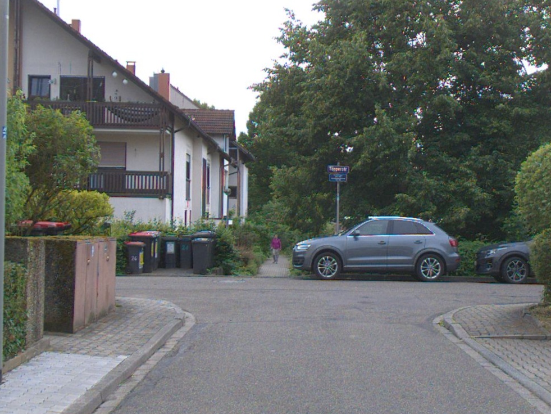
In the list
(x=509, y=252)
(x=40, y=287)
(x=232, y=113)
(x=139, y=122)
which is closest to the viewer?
(x=40, y=287)

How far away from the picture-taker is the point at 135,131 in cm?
3941

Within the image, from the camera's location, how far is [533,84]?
94.3 feet

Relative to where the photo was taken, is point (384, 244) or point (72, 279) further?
point (384, 244)

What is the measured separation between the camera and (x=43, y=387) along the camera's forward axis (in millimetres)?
7954

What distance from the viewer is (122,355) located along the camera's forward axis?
9.99 meters

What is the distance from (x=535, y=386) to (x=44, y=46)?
35673mm

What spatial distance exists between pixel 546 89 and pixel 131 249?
13030 mm

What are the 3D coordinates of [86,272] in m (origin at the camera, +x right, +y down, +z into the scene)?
(-2.36, 0.78, 11.50)

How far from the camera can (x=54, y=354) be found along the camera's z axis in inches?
379

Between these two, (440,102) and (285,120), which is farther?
(285,120)

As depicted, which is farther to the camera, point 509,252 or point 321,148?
point 321,148

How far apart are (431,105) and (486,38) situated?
9.15 ft

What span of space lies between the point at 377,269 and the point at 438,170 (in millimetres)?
5648

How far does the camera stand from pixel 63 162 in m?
11.3

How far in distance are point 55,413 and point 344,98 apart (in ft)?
66.1

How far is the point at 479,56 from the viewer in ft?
89.7

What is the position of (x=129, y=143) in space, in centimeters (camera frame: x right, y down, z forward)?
(-646, -267, 4072)

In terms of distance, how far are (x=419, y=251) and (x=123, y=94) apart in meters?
21.6

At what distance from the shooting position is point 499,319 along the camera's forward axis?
1345 cm

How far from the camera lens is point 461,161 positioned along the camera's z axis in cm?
2792

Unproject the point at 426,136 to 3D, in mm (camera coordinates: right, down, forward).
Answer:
(4769, -2126, 28542)

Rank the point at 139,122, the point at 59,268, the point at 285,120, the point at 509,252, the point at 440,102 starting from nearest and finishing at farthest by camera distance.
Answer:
the point at 59,268 → the point at 509,252 → the point at 440,102 → the point at 285,120 → the point at 139,122
